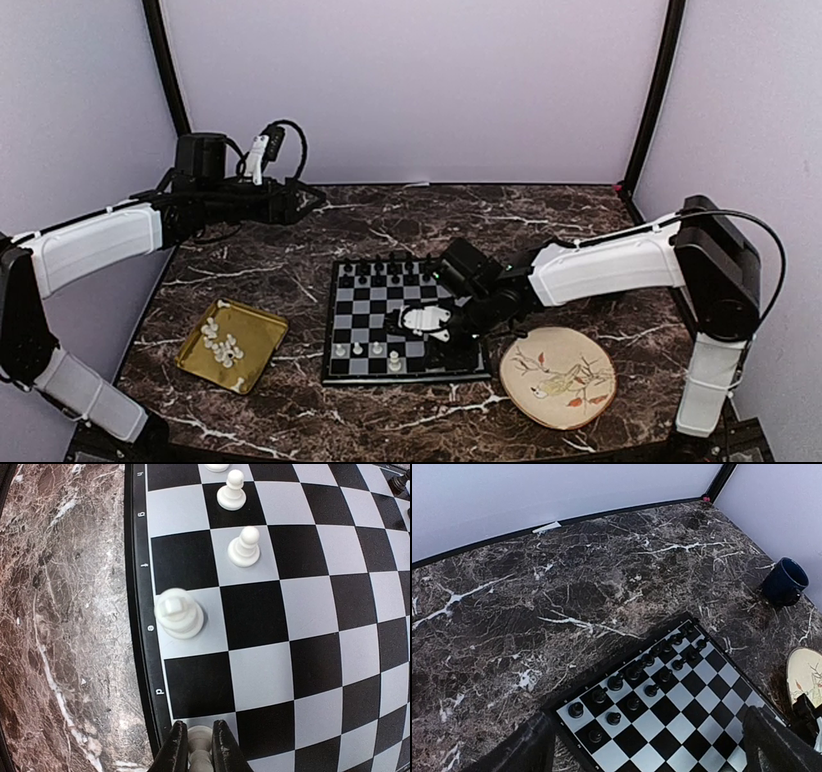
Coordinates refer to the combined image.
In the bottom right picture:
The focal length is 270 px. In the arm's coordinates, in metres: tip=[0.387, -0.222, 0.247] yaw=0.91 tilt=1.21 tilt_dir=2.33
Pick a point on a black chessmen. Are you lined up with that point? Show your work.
Black chessmen: at (634, 674)
Spot straight below the gripper: (576, 766)
Error right in the image ≈ 0.059 m
Error up in the image ≈ 0.119 m
Image right, in the arm's axes = (cos(yaw), sin(yaw)) = (cos(0.91), sin(0.91)) = (0.614, 0.790)
Image up, in the arm's axes = (-sin(yaw), cos(yaw)) = (-0.790, 0.614)
Move = error right × image right + error up × image up = 0.059 × (0.614, 0.790) + 0.119 × (-0.790, 0.614) = (-0.058, 0.120) m
Target = tip + move = (0.387, -0.222) + (-0.058, 0.120) = (0.329, -0.102) m
Length of the move = √((-0.058)² + 0.120²) = 0.133 m
Lined up (within 0.02 m)? 0.133 ≥ 0.02, so no
